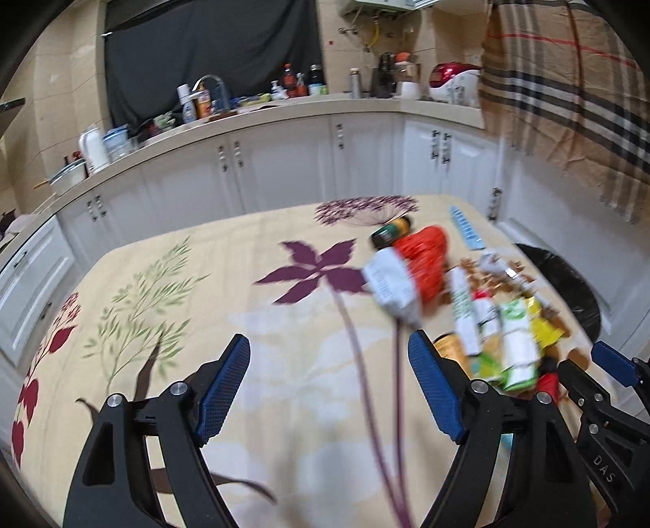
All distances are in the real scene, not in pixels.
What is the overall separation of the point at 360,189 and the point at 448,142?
0.519m

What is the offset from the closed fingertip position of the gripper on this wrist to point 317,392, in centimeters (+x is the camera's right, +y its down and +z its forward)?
(-0.8, 5.4, 3.8)

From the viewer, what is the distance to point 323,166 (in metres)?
1.054

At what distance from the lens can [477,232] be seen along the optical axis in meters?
0.308

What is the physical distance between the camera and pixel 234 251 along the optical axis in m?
0.326

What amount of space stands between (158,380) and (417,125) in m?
1.147

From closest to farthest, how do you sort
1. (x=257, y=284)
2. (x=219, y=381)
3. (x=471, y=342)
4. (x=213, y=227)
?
(x=219, y=381) → (x=471, y=342) → (x=257, y=284) → (x=213, y=227)

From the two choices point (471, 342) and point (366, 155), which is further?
point (366, 155)

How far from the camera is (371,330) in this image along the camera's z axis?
209 mm

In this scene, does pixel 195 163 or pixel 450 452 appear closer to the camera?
pixel 450 452

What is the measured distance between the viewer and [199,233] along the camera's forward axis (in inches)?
15.05

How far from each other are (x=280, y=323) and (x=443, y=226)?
0.850ft

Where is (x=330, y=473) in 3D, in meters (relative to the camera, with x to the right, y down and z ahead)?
(0.001, 0.127, 0.120)

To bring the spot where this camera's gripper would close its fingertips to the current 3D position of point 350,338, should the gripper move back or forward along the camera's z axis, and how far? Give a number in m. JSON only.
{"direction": "forward", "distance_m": 0.074}

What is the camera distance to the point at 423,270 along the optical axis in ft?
0.669

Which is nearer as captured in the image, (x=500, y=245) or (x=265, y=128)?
(x=500, y=245)

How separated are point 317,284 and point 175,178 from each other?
1.013 meters

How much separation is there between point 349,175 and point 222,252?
3.034 ft

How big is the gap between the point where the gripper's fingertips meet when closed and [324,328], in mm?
85

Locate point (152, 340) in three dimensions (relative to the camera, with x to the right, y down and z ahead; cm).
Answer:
(-18.6, 7.2, 20.9)

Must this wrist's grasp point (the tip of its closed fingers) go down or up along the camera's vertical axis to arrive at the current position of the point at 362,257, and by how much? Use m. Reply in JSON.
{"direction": "up", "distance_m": 0.052}

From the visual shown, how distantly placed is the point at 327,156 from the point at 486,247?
91.4 centimetres

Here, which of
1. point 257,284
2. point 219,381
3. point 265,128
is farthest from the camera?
point 265,128

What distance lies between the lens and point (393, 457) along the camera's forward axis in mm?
125

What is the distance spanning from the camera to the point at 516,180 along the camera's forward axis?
1.662 feet

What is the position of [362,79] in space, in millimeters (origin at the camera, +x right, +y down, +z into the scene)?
(215, -1218, 1218)

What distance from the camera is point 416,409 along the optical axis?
5.88 inches
